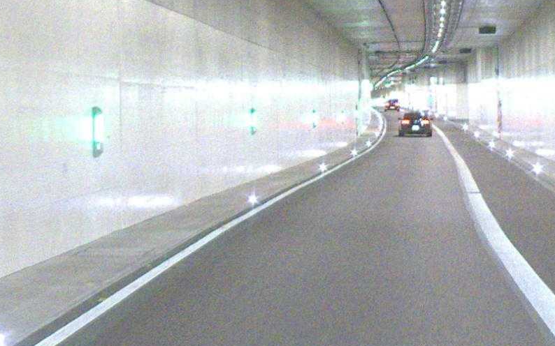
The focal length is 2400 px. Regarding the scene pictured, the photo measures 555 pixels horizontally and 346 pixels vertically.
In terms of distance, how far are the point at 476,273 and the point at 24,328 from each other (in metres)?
6.34

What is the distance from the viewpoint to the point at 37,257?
857 inches

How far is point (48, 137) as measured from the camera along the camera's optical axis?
22.7 meters

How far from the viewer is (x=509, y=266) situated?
23.1 metres

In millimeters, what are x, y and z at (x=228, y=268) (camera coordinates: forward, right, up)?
(23515, -473, -936)

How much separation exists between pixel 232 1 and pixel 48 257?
68.5 ft

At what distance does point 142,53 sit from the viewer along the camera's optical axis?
99.6ft

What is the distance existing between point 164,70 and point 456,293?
13490 millimetres

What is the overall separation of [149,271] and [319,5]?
158 ft

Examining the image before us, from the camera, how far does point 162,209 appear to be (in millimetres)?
32195

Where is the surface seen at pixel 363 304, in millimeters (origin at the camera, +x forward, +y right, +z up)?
(18989, 680, -1040)

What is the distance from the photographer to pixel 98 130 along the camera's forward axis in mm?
26067

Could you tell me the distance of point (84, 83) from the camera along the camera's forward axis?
25.4m

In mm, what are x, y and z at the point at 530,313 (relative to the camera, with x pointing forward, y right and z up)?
(17797, 1882, -1041)

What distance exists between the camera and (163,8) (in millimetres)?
33045

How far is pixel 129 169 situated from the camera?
2860cm
